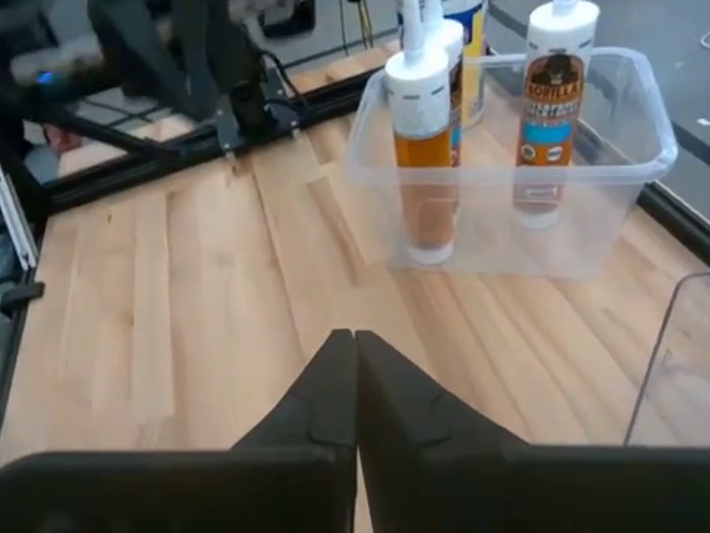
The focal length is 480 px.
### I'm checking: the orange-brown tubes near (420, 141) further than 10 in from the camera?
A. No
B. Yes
B.

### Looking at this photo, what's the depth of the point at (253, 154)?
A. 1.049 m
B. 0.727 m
B.

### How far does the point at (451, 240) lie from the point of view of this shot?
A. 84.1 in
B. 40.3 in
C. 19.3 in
C.

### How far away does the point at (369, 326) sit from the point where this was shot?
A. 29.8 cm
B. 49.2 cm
B.

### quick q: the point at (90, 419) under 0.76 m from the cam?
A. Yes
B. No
A.

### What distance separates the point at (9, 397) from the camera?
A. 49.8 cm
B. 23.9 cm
A.

